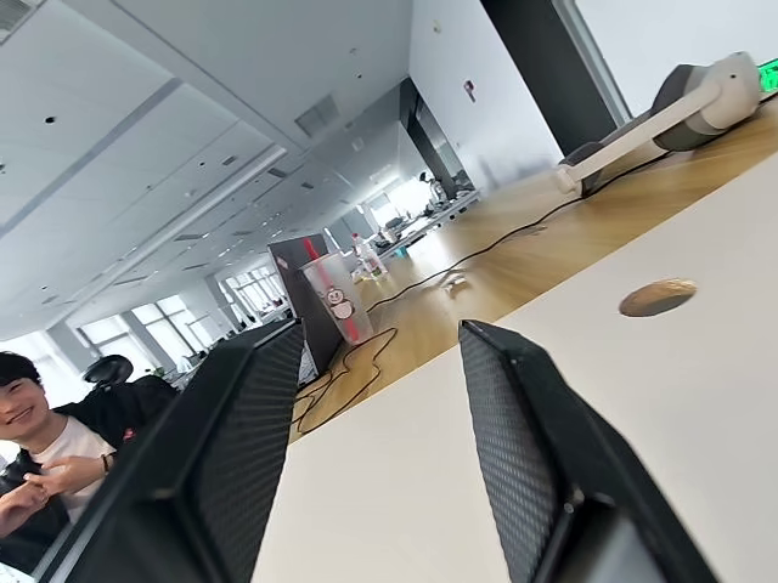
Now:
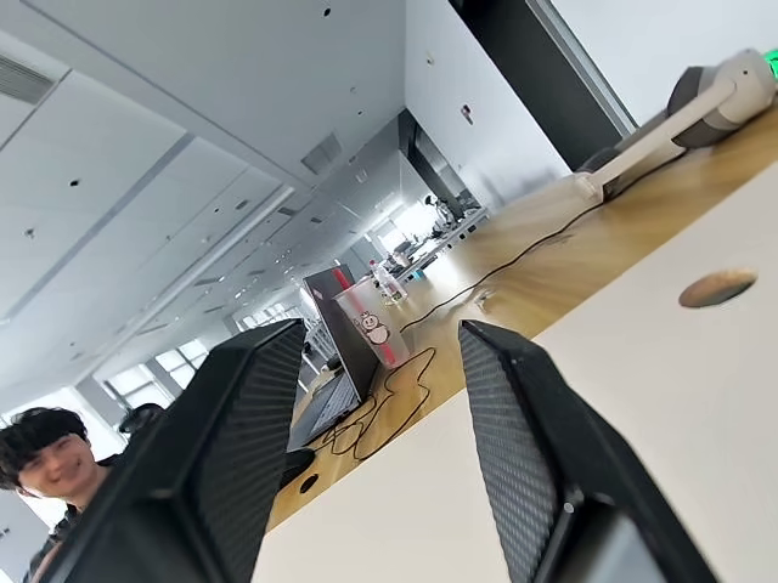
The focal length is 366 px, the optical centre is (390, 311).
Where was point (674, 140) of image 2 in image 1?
[654, 140]
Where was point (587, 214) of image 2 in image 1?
[564, 208]
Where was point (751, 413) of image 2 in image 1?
[652, 428]
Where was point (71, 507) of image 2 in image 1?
[23, 451]
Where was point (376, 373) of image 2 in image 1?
[339, 349]
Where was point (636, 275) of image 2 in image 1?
[589, 275]
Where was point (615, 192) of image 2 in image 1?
[595, 188]
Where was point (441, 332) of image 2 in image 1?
[407, 313]
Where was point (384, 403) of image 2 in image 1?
[337, 379]
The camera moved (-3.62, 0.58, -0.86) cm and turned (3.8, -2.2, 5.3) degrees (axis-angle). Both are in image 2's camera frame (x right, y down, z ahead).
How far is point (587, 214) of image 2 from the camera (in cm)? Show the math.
Same point in image 1: (564, 208)
Lens distortion: small
Corrected for the turn = (564, 208) rotated by (-3.8, 2.2, -5.3) degrees = (569, 216)
Disparity in x = 569 - 587 = -18 px
Pixels from centre = 569 - 390 = 179 px
Depth = (focal length * move right - pixels from centre * move ahead) / disparity = (366 * (-3.62) - 179 * (-0.86)) / (-18) = (-1324.92 - (-153.94)) / (-18) = -1170.98 / (-18) = 65.1 cm
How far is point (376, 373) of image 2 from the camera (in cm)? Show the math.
Same point in image 1: (339, 349)
Lens distortion: small
Corrected for the turn = (339, 349) rotated by (-3.8, 2.2, -5.3) degrees = (358, 377)
Disparity in x = 358 - 376 = -18 px
Pixels from centre = 358 - 390 = -32 px
Depth = (focal length * move right - pixels from centre * move ahead) / disparity = (366 * (-3.62) - (-32) * (-0.86)) / (-18) = (-1324.92 - 27.52) / (-18) = -1352.44 / (-18) = 75.1 cm
